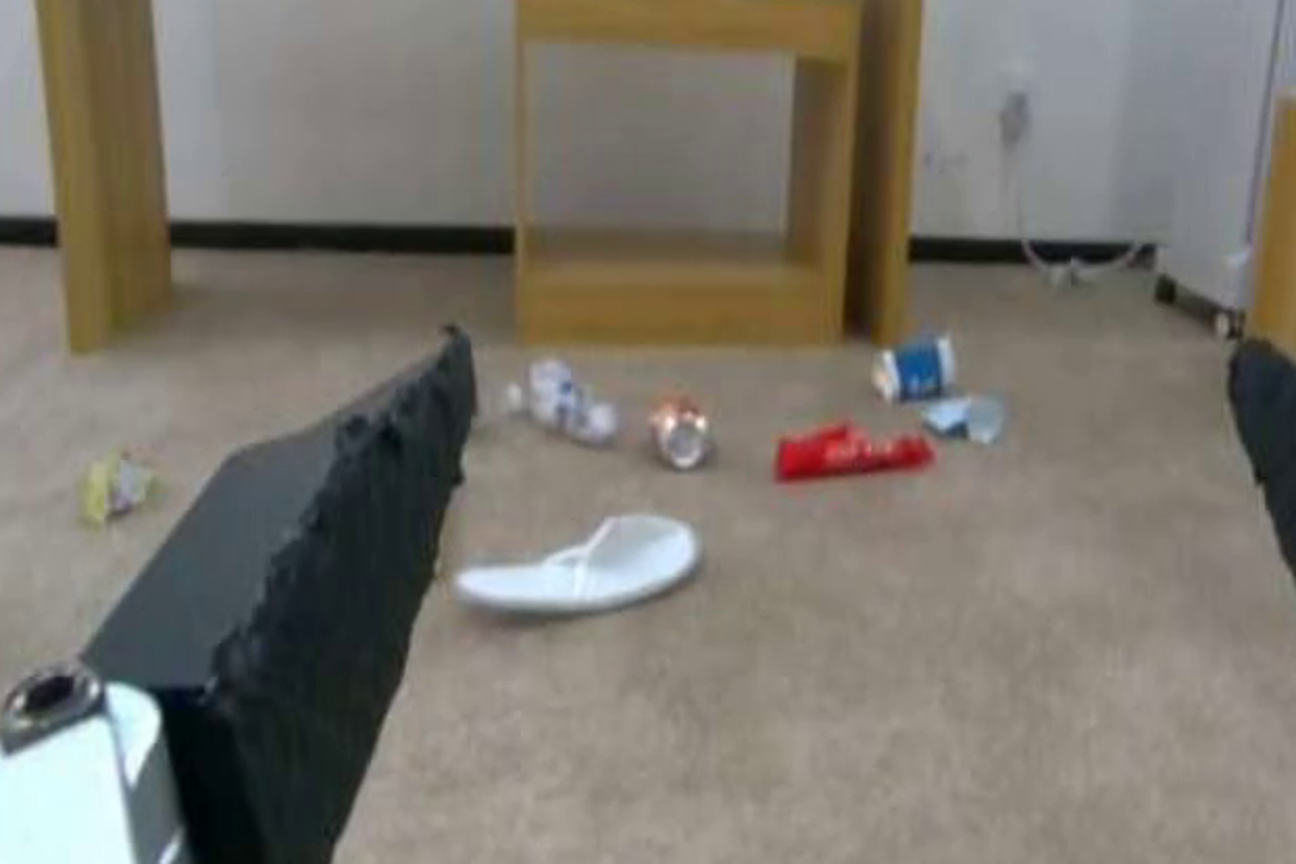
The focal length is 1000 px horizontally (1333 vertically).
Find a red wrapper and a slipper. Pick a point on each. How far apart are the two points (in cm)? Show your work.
Red wrapper: pixel (844, 448), depth ≈ 131.5 cm
Slipper: pixel (636, 556), depth ≈ 104.9 cm
Gap in the image plane ≈ 25.1 cm
Depth gap = 131.5 - 104.9 = 26.6 cm
Distance = √(gap in the image plane² + depth gap²) = √(25.1² + 26.6²) = 36.6 cm
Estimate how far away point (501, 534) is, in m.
1.125
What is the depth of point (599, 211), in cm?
224.3
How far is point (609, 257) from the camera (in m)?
1.875
